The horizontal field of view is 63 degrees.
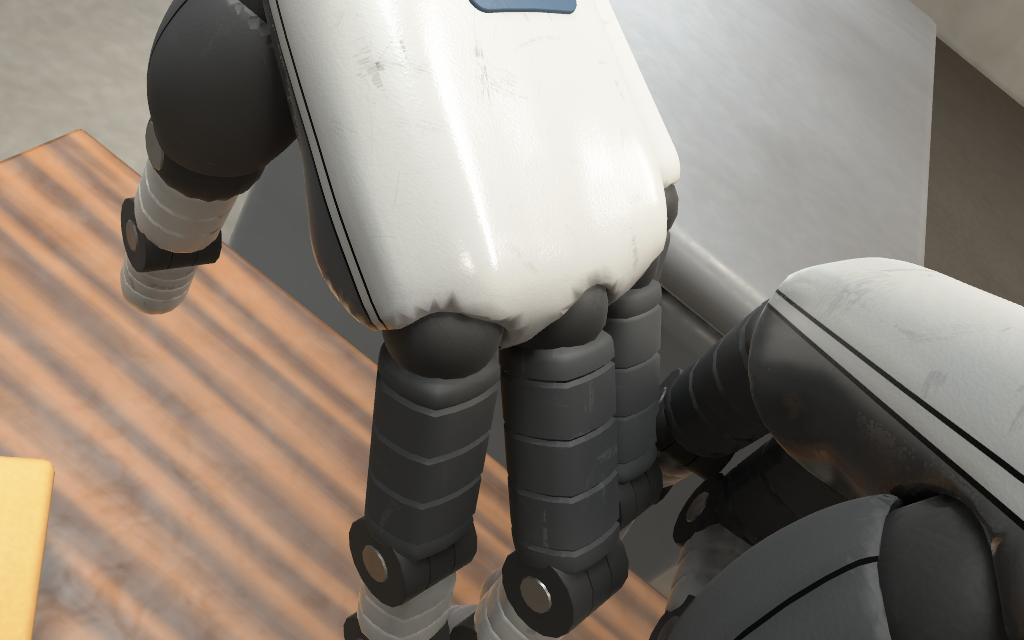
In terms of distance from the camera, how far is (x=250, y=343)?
0.904m

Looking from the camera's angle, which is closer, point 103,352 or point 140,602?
point 140,602

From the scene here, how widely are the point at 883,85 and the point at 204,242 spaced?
8.670ft

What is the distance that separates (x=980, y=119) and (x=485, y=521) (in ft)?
22.434

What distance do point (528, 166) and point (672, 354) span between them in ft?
4.525

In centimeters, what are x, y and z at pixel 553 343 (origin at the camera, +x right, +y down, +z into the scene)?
(0.9, 0.5, 17.7)

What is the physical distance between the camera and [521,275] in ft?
0.528

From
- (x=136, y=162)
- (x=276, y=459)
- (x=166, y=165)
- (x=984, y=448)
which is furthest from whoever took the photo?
(x=136, y=162)

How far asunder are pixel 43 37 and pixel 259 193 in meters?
0.876

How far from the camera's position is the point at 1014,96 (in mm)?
7483

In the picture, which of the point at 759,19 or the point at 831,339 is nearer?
the point at 831,339

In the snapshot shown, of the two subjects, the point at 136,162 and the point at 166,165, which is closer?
the point at 166,165

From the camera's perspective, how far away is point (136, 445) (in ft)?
2.537

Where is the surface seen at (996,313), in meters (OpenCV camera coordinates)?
(0.067, -0.001, 0.115)

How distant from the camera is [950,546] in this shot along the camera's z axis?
9.1 cm

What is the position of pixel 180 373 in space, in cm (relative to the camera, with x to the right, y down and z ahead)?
(-33.5, 5.4, 84.1)

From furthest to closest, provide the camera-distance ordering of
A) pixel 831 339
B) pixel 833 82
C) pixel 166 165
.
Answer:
pixel 833 82
pixel 166 165
pixel 831 339

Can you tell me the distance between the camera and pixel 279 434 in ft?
2.803

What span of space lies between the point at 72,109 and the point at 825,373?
7.329ft

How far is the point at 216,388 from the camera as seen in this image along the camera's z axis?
2.791 ft

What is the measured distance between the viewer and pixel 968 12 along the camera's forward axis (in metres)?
7.296

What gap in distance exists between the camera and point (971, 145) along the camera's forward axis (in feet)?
19.142

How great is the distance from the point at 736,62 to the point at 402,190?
2010 mm
